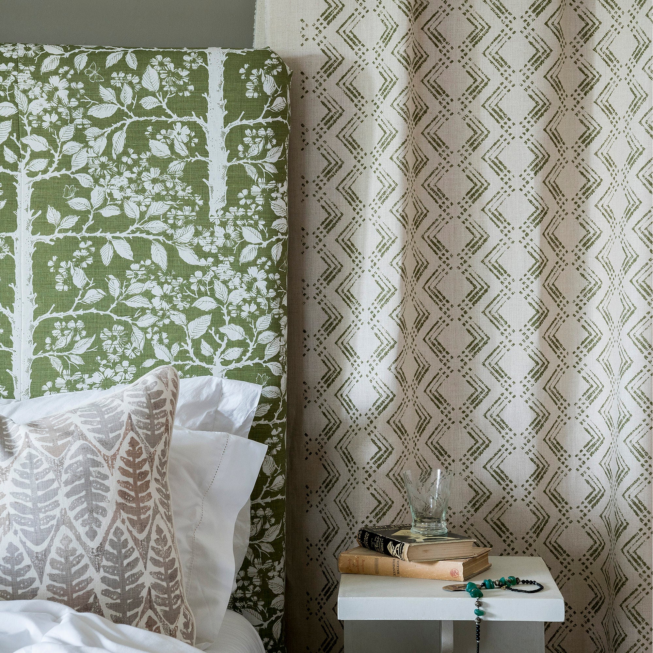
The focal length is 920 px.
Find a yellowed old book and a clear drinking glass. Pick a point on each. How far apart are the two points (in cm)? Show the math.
Yellowed old book: pixel (412, 568), depth ≈ 136.8 cm
Clear drinking glass: pixel (428, 499), depth ≈ 140.9 cm
Gap across the image ≈ 10.0 cm
Depth gap = 140.9 − 136.8 = 4.1 cm
Straight-line distance = √(gap across the image² + depth gap²) = √(10.0² + 4.1²) = 10.8 cm
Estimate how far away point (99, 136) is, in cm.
149.7
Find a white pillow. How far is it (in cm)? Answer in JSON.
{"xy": [210, 516], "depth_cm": 133.6}
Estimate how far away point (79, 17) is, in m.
1.65
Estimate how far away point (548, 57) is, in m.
1.60
